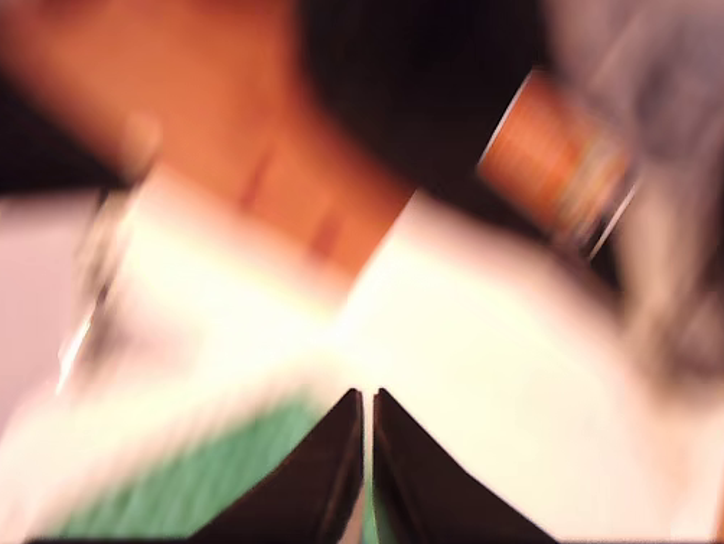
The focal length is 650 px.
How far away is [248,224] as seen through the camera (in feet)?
1.273

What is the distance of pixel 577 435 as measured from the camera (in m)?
0.313

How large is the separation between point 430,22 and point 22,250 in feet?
0.957

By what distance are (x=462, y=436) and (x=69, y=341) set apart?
0.691 ft

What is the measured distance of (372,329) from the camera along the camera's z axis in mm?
347

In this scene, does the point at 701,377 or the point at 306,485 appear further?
the point at 701,377

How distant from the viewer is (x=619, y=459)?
305 millimetres

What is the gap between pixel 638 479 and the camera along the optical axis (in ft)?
0.985

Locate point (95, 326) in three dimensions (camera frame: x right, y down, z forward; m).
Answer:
(-0.144, 0.030, 0.352)

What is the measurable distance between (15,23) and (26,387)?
31.0 cm

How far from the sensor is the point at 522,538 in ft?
0.252

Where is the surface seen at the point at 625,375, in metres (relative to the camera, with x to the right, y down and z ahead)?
(0.132, 0.052, 0.328)

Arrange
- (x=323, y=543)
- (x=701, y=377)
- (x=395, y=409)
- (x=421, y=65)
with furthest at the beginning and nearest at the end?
(x=421, y=65), (x=701, y=377), (x=395, y=409), (x=323, y=543)

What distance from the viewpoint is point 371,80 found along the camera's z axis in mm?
426

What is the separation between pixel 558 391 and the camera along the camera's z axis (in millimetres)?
325

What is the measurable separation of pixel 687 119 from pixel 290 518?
359mm

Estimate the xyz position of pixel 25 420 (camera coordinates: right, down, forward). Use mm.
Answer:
(-167, 74, 324)

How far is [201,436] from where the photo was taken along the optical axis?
31.6 cm

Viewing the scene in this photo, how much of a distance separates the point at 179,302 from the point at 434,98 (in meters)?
0.206

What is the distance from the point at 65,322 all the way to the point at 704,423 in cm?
33.0

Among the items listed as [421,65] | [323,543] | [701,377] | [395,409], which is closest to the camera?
[323,543]

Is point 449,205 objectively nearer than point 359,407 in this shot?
No

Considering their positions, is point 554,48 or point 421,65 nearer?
point 554,48
